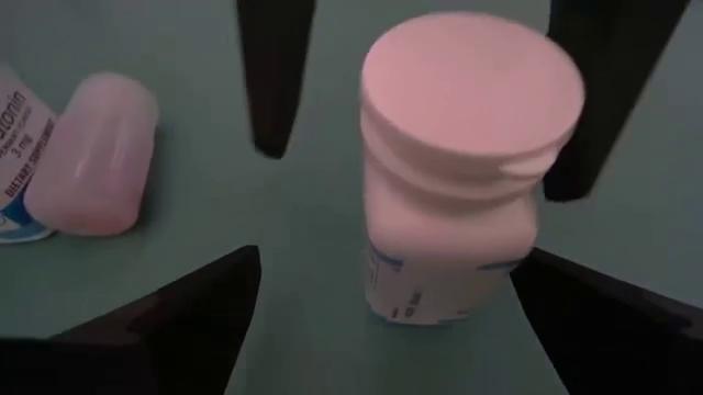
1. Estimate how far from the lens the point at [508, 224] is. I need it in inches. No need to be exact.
Estimated at 3 inches.
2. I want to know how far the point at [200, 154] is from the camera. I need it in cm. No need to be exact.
Around 16 centimeters.
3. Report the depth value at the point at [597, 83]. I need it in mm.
68 millimeters from the camera.
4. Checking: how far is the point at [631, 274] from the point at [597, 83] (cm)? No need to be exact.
approx 10 centimeters
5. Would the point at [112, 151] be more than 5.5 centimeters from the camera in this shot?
yes
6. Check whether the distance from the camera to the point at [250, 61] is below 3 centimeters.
no
